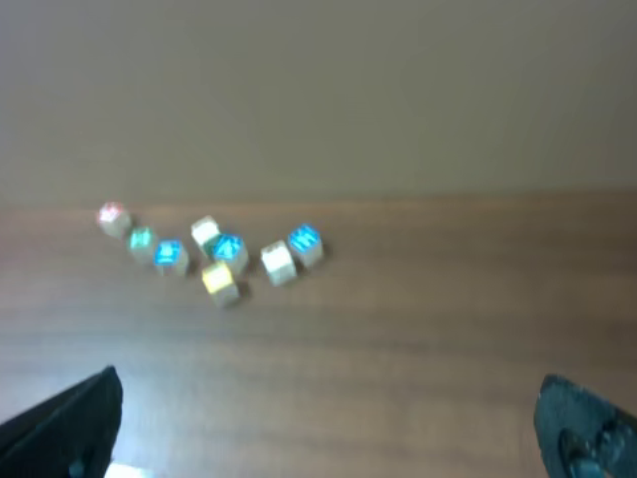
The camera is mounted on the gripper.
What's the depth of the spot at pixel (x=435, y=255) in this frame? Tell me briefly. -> Around 51.4 cm.
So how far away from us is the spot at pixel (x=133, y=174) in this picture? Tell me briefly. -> The camera is 63.2 cm from the spot at pixel (x=133, y=174).
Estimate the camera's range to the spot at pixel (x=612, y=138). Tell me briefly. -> 49.1 cm or so.
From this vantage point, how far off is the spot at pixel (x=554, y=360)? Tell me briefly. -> Around 40.5 cm.
